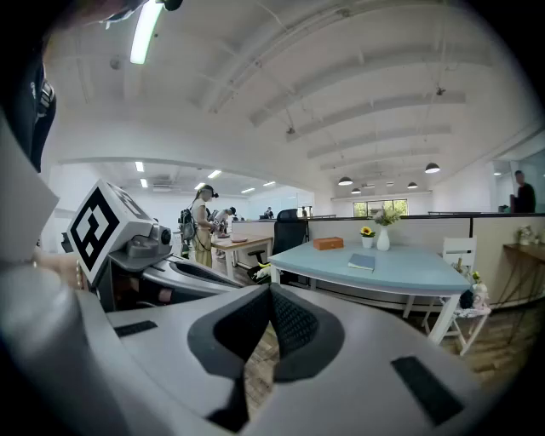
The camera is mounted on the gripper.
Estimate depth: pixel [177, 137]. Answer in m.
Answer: Pixel [177, 137] sits about 1.757m away.
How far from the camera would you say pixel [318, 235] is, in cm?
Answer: Estimated at 147.3cm.
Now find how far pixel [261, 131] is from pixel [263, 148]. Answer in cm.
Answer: Somewhere around 51.7cm.
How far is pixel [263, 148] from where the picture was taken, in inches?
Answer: It's roughly 130.1in from the lens.
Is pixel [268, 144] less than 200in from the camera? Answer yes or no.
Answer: Yes.
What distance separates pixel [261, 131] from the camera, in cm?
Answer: Its depth is about 319.5cm.
